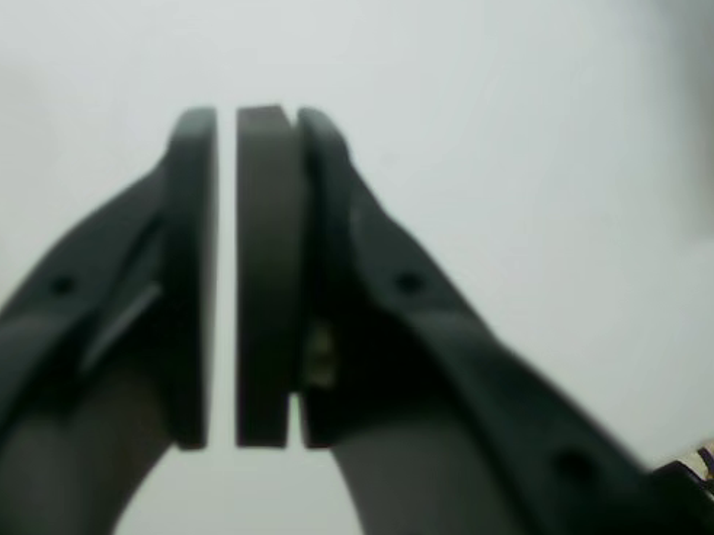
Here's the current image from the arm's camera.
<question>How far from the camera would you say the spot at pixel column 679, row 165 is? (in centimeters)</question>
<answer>Around 19.3cm.</answer>
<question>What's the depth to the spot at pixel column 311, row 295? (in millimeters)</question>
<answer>Around 96mm.</answer>
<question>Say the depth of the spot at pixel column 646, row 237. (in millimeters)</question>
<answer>Around 199mm.</answer>
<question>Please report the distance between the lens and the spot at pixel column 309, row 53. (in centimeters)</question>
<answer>Around 17.9cm.</answer>
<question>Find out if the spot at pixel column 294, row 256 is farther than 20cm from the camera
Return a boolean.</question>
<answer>False</answer>
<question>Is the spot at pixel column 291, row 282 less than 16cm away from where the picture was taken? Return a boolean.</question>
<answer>True</answer>
